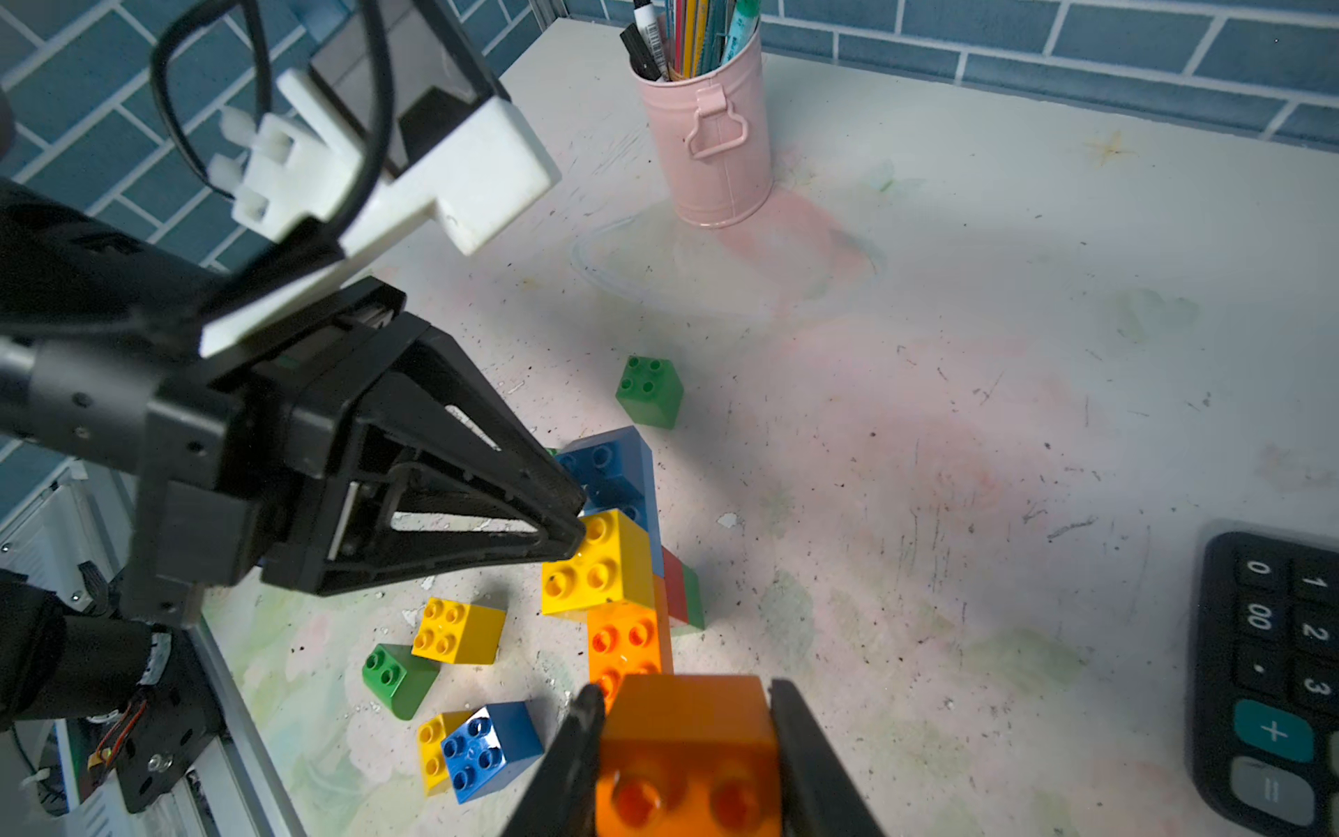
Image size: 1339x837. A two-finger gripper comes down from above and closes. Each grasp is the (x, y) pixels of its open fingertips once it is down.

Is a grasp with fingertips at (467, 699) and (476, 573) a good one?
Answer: Yes

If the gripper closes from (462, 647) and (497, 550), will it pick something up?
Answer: No

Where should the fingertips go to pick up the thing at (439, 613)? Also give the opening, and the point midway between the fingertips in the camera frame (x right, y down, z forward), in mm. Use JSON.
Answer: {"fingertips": [[460, 707], [481, 566]], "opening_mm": 80, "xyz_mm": [-134, 122, 309]}

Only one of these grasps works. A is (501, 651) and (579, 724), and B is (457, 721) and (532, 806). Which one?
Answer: B

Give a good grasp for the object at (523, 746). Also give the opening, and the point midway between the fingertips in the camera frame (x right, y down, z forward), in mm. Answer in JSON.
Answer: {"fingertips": [[481, 694], [523, 807]], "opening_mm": 63, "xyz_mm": [-102, 171, 275]}

